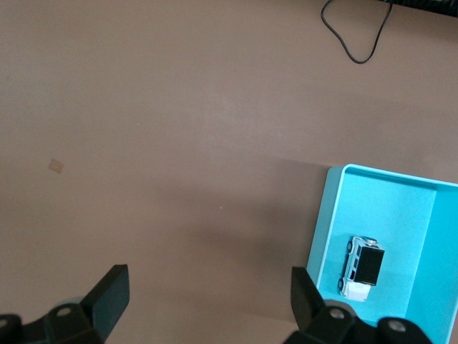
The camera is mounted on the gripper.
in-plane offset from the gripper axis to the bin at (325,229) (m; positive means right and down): (0.182, 0.078)
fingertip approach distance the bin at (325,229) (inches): 12.5
